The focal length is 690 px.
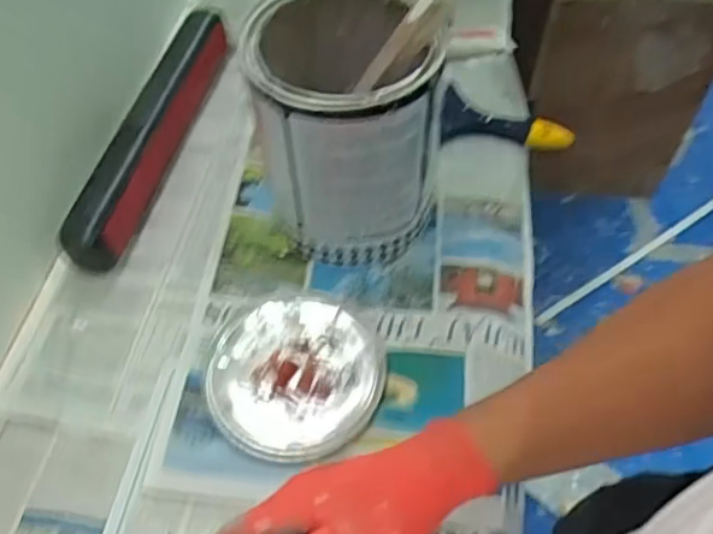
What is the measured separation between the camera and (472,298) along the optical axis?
2.089 feet

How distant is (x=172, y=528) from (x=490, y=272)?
0.355 meters

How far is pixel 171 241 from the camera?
2.190 ft

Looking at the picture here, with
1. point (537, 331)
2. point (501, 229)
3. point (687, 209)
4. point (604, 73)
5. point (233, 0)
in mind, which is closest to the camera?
point (501, 229)

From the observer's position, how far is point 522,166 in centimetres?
73.6

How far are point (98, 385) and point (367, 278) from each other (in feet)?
0.841

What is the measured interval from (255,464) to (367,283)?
0.637 feet

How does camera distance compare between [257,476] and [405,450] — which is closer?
[405,450]

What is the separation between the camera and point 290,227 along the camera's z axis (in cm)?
65.2

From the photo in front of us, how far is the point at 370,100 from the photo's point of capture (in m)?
0.498

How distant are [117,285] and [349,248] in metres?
0.225

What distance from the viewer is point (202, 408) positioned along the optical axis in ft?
1.891

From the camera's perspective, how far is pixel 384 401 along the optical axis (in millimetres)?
578

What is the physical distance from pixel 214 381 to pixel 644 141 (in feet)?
4.707

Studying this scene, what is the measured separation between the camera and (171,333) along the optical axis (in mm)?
626

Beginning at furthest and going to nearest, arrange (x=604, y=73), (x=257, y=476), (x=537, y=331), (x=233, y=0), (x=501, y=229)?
(x=537, y=331) → (x=604, y=73) → (x=233, y=0) → (x=501, y=229) → (x=257, y=476)

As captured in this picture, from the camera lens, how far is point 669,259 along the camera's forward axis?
1801mm

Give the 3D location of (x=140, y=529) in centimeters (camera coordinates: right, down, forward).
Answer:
(-16.3, 19.8, 52.0)

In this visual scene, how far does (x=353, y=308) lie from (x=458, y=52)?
0.373 meters

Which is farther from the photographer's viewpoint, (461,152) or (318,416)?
(461,152)

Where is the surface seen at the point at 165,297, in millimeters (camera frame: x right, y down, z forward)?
(-177, 29, 641)

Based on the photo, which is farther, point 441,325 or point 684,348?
point 441,325

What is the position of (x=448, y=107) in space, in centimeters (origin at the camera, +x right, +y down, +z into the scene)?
(10.1, -17.5, 75.5)
